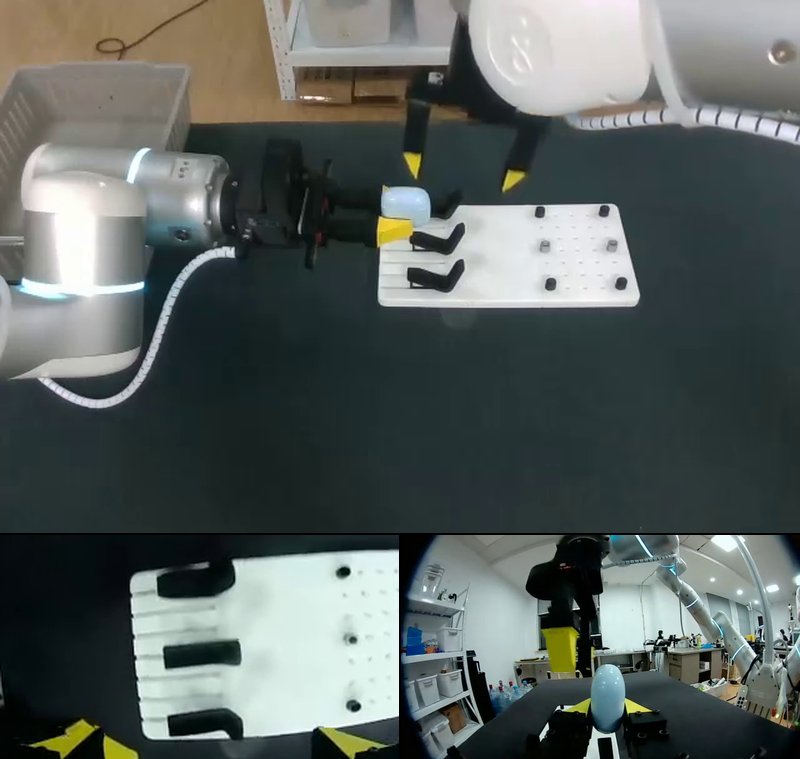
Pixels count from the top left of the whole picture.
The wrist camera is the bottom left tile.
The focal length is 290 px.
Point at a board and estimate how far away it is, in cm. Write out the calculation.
Pixel: (305, 633)
Edges: (278, 555), (291, 733)
Apparent size = √((291 − 278)² + (733 − 555)²) = 178 px
Real size ≈ 16.1 cm
Depth = focal length × real size / apparent size = 290 × 16.1 / 178 = 26.2 cm
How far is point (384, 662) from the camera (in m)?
0.23
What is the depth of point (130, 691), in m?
0.27
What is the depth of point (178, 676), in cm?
25.9
